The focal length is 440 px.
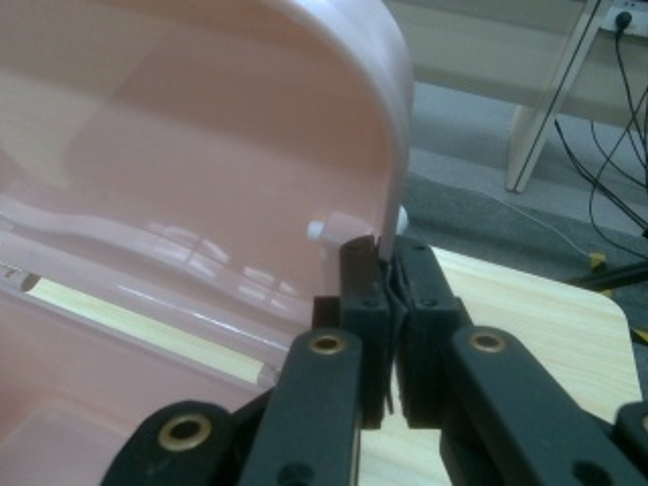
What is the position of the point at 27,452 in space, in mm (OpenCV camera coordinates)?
(-189, 134, 287)

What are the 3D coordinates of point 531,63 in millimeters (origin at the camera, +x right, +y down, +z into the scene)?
(653, -563, 1350)

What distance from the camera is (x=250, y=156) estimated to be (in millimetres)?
165

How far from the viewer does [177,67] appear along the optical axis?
0.152 m

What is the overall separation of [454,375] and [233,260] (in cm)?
13.7

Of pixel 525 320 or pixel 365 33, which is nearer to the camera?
pixel 365 33

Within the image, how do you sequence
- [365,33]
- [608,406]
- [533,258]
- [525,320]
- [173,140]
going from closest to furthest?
[365,33] < [173,140] < [608,406] < [525,320] < [533,258]

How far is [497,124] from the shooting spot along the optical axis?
1975 millimetres

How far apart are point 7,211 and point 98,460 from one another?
0.558ft

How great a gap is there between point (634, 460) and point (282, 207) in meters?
0.136

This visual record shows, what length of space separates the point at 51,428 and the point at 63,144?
20.8cm

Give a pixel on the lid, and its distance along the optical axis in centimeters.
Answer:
(165, 130), 17.2 centimeters

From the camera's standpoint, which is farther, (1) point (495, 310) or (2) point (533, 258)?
(2) point (533, 258)

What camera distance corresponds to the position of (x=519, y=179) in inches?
61.97

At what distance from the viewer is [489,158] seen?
1749mm

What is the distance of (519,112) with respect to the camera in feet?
6.066

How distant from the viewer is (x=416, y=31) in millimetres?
1448

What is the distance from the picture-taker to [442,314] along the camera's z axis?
0.247 feet
